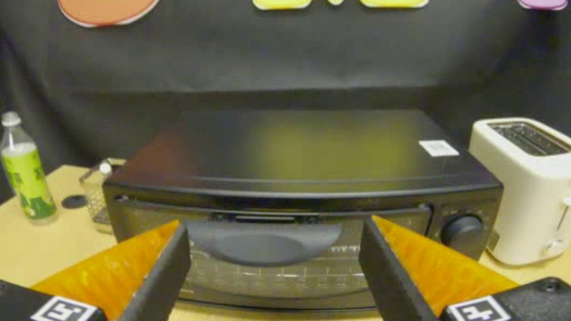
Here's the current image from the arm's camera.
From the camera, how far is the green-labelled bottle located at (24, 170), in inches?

16.6 in

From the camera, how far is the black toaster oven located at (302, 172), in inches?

11.1 in

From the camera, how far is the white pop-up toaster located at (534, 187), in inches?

12.5 in

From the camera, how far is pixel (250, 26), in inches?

24.0 in

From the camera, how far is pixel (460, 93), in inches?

25.2 in

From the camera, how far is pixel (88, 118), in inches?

26.6 in

